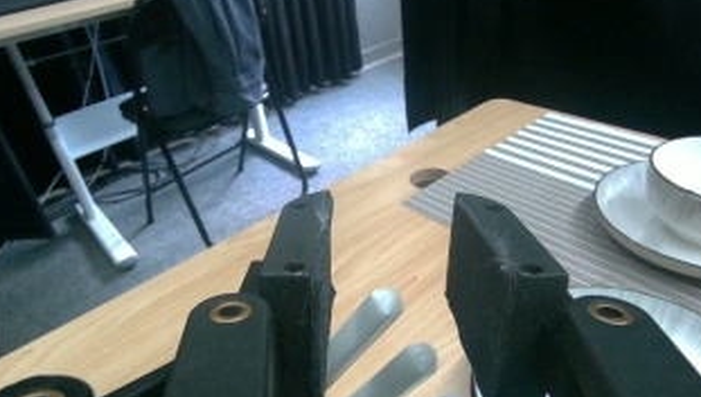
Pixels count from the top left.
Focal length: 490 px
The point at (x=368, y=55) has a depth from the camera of 2.83 metres.
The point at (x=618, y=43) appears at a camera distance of 1.36 metres.
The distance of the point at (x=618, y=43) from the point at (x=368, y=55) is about 1.65 metres.
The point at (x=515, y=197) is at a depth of 0.53 metres.
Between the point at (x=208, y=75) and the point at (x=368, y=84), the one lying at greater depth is the point at (x=368, y=84).
